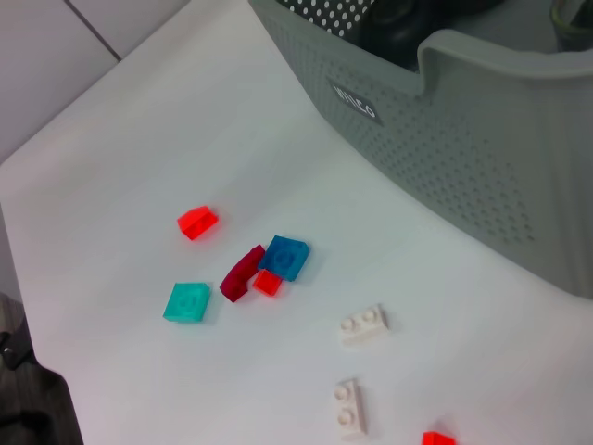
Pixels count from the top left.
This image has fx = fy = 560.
How far away does the blue block located at (284, 257) sit from the point where this was shot, in centimetres? Leave out the unit.
44.2
Is the bin located at (482, 149) nearer the camera than the point at (303, 43) is? Answer yes or no.
Yes
which is nearer, the point at (150, 291) or the point at (169, 80)
point at (150, 291)
Distance of the blue block located at (284, 257) relative to the bin located at (482, 149), in centimetres? Leave out the unit.
21.5
distance camera the point at (208, 206)
(in centimetres) Leave out the unit.
53.7
How far would I have to move to get from the point at (25, 368) to the point at (136, 338) in a straight line, in centimetres? Leave out the unit.
148.5
Please determine how far apart the point at (150, 291) and the point at (208, 206) are. (in centimetres) Leave out the unit.
9.6
How far away does the point at (502, 295) sit from the point where this was shot, in centimetres? Leave out the unit.
35.2
